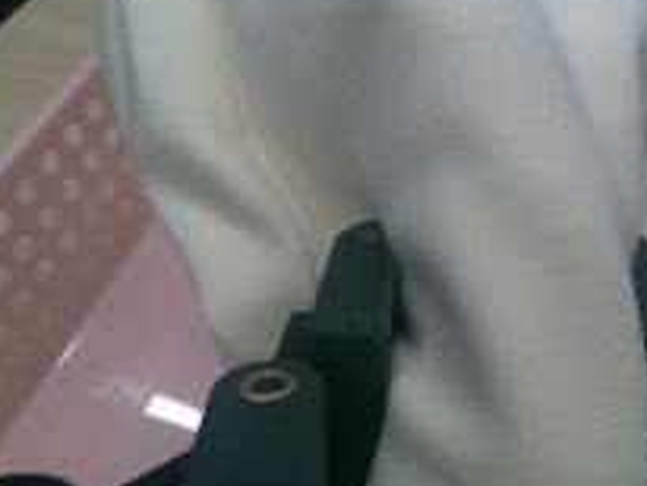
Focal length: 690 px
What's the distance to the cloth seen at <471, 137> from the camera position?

The camera sees the cloth seen at <471, 137> at a depth of 7.3 cm.

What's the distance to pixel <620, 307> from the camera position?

The camera sees pixel <620, 307> at a depth of 6.9 cm.

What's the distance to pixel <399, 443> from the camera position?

The camera sees pixel <399, 443> at a depth of 7.7 cm.

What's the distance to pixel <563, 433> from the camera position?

The camera sees pixel <563, 433> at a depth of 6.7 cm.

